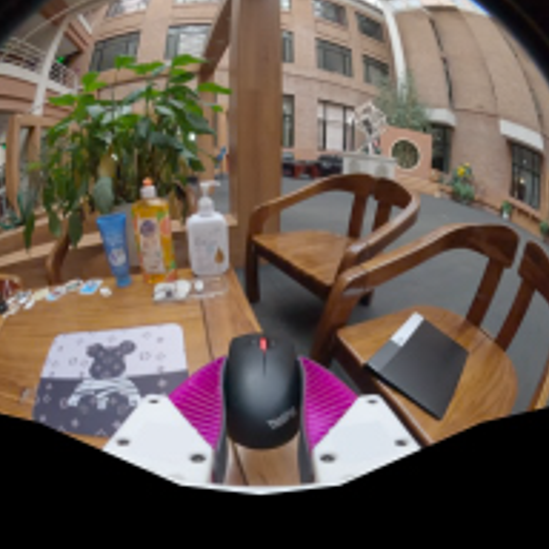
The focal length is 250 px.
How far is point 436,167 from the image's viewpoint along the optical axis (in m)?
6.17

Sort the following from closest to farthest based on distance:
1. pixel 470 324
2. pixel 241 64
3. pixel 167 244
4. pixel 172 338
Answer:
pixel 172 338
pixel 167 244
pixel 470 324
pixel 241 64

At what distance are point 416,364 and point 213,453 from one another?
0.59 m

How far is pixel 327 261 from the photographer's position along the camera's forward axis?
1.03 metres

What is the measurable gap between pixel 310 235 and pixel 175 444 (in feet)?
4.23

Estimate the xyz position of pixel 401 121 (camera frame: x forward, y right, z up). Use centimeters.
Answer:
(588.2, 402.8, 466.5)

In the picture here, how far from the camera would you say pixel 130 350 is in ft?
1.06

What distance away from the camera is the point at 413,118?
5743 mm

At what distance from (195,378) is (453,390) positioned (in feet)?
1.98

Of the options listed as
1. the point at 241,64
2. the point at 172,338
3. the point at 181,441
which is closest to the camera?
the point at 181,441

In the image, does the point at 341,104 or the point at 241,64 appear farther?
the point at 341,104

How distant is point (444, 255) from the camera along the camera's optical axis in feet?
7.60

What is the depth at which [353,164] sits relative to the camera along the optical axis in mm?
5255

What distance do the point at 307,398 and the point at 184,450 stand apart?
62 mm

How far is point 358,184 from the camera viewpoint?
1.26 meters

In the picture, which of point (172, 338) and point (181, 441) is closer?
point (181, 441)

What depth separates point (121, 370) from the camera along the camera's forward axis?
0.28 meters

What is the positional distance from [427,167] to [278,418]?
7.89 meters

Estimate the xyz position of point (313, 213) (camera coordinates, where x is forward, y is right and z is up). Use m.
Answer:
(3.205, 0.514, 0.806)

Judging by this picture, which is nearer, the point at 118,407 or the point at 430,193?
the point at 118,407

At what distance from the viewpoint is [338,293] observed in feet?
2.03

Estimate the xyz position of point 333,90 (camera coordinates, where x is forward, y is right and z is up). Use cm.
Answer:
(563.2, 179.4, 531.0)

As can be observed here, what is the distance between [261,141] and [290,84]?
578.8 centimetres
